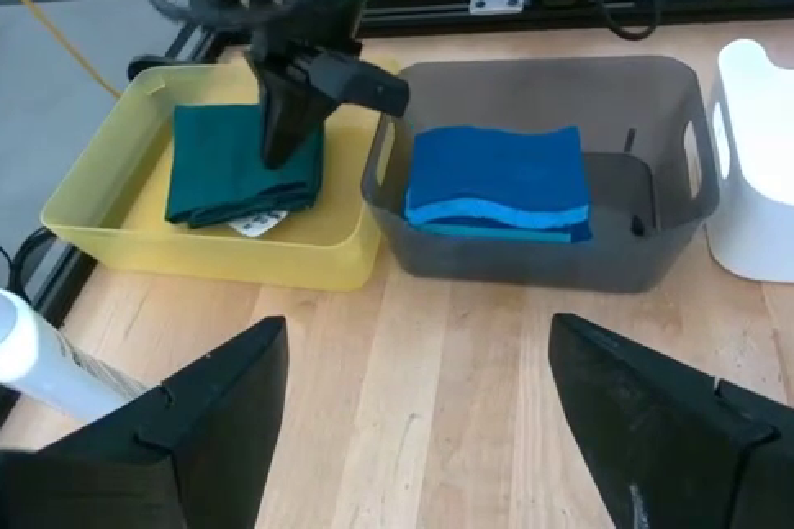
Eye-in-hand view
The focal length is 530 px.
left/right shift for the green cloth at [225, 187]:
left: 12.3 cm
